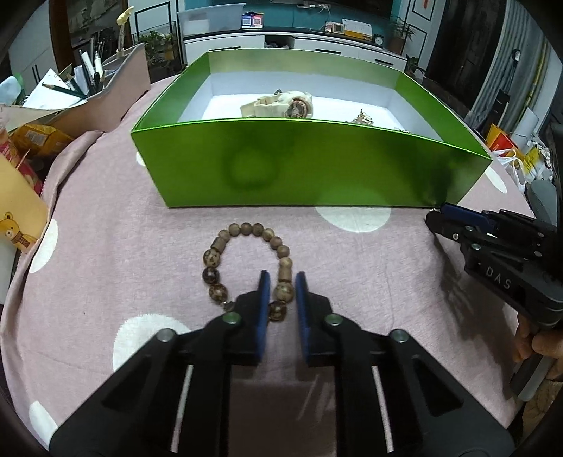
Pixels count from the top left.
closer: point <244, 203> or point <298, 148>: point <298, 148>
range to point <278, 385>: 9.4 centimetres
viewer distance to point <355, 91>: 26.0 centimetres
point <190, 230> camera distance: 14.5 centimetres
